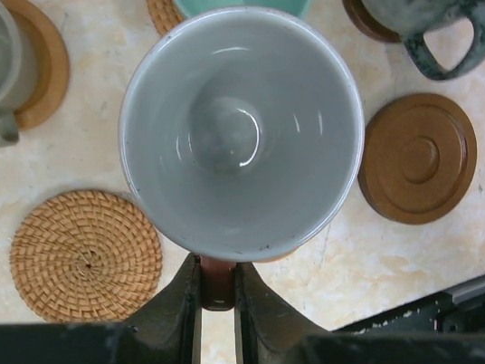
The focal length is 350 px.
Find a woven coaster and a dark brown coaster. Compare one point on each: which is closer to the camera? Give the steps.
Woven coaster: at (85, 251), depth ~ 25.8 cm
Dark brown coaster: at (419, 160), depth ~ 29.8 cm
Comparison: 25.8 < 29.8
Closer: woven coaster
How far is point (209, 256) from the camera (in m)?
0.104
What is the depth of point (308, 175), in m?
0.112
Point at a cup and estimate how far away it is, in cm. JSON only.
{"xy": [242, 122], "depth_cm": 12.7}
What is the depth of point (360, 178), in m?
0.292
